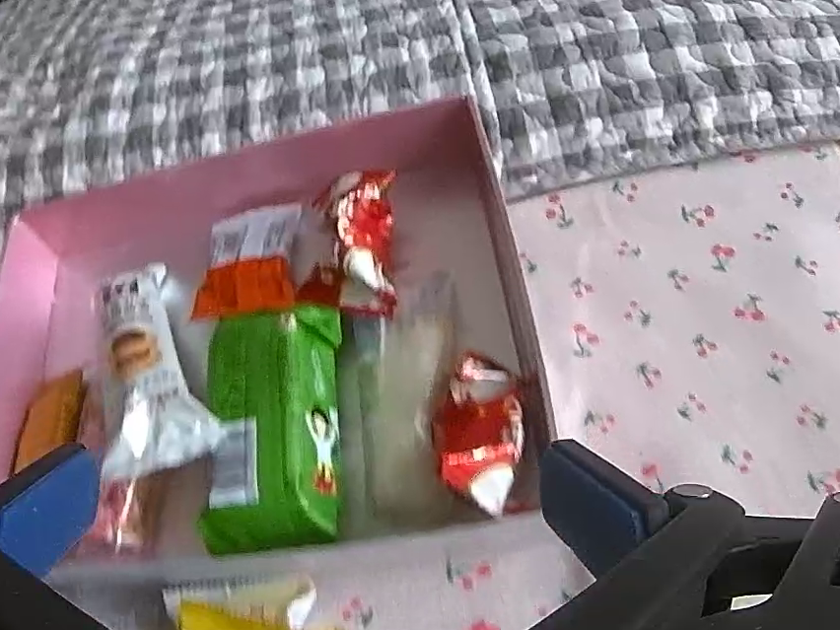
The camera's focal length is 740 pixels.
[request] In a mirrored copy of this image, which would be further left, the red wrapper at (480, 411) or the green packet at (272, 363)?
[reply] the red wrapper
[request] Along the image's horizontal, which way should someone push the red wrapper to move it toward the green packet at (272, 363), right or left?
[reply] left
